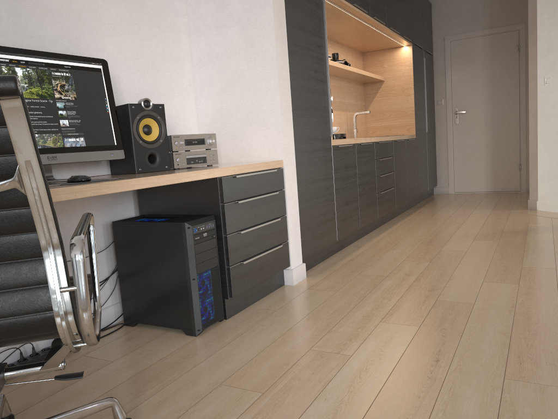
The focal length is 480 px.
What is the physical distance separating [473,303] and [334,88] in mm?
3215

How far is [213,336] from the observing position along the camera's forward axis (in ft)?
7.16

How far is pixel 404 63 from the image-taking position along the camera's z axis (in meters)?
5.65

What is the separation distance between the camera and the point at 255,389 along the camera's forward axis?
167 centimetres

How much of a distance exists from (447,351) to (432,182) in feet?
16.5

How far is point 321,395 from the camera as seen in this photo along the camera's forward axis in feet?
5.27

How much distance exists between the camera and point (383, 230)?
14.5ft

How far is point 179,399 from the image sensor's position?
1647 millimetres

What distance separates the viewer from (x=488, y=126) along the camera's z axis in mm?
6440

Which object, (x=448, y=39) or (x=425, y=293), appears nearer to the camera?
(x=425, y=293)

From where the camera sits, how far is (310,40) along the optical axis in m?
3.15

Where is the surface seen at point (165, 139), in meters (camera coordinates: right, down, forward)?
(-0.56, -0.35, 2.39)

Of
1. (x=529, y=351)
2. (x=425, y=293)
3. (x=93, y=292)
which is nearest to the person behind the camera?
(x=93, y=292)

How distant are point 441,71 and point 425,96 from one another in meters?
0.71

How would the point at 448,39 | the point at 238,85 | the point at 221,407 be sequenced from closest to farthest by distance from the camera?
the point at 221,407 < the point at 238,85 < the point at 448,39

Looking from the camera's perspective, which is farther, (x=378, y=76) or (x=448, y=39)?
(x=448, y=39)

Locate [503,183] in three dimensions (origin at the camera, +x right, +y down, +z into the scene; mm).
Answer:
(2995, -353, 6455)

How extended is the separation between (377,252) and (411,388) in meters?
2.02

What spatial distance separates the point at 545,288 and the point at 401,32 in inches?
138

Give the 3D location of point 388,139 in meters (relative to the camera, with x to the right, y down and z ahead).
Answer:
(1.07, -0.68, 4.71)

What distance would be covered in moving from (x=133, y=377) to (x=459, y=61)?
611 centimetres

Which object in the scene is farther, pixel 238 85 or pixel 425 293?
pixel 238 85

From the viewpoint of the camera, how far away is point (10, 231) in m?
1.02
